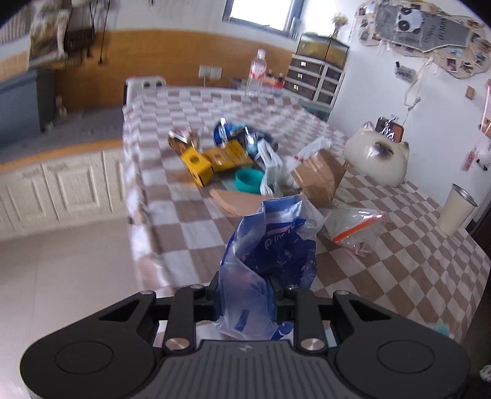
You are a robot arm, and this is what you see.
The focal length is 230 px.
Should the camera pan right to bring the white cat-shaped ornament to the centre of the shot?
yes
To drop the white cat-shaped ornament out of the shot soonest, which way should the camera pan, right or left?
left
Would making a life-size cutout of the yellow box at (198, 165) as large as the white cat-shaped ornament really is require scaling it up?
yes
